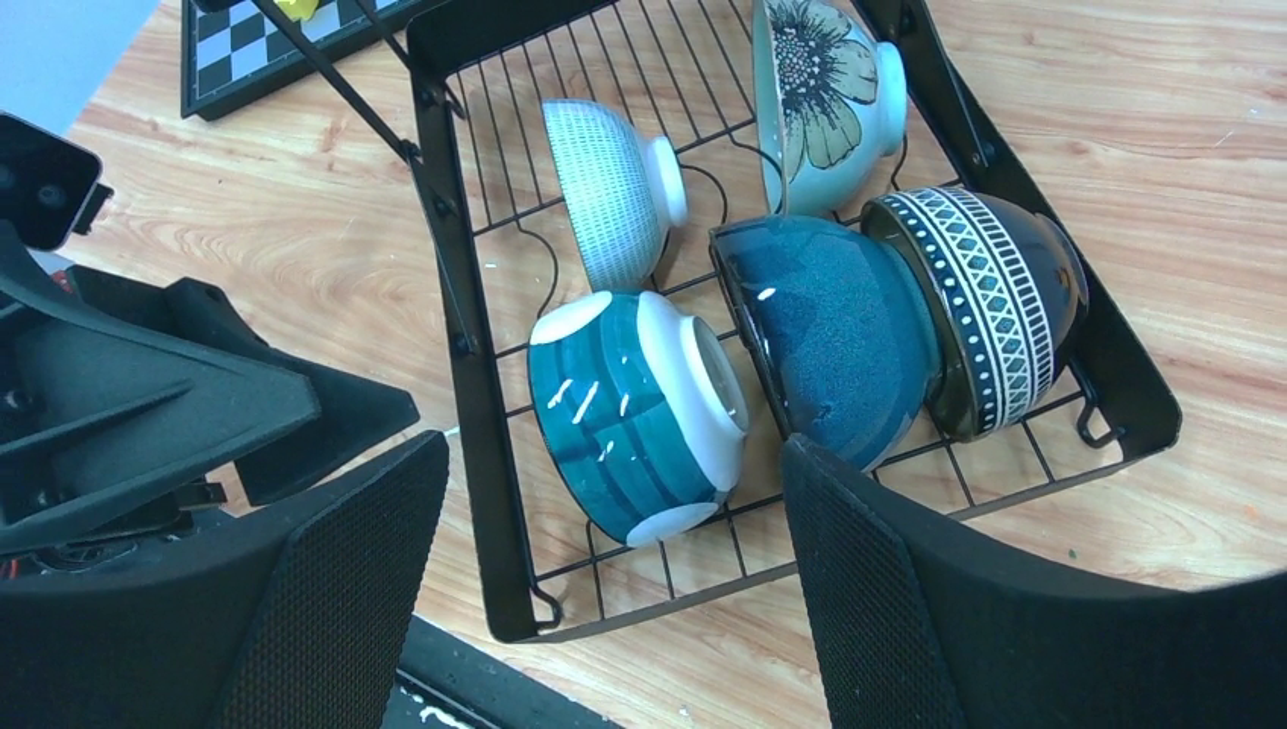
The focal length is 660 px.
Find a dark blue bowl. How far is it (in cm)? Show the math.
Location: (824, 295)
Edge pixels: (793, 216), (887, 455)
Span in the image = sqrt((887 - 793)**2 + (455 - 216)**2) = 257 px
Physical span ~ 10.1 cm
Distance from the camera = focal length * physical span / span in the image = 660 * 10.1 / 257 = 25.9 cm
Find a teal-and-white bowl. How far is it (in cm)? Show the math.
Location: (632, 378)
Edge pixels: (592, 295), (692, 528)
Span in the image = sqrt((692 - 592)**2 + (528 - 295)**2) = 254 px
Physical span ~ 10.4 cm
Distance from the camera = focal length * physical span / span in the image = 660 * 10.4 / 254 = 27.0 cm
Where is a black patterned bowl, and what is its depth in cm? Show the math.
Location: (990, 254)
Edge pixels: (949, 188), (1031, 408)
Span in the image = sqrt((1031 - 949)**2 + (408 - 188)**2) = 235 px
Physical span ~ 8.9 cm
Distance from the camera = focal length * physical span / span in the image = 660 * 8.9 / 235 = 25.0 cm
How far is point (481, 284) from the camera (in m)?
0.403
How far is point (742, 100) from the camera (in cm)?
42.5
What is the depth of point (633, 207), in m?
0.311
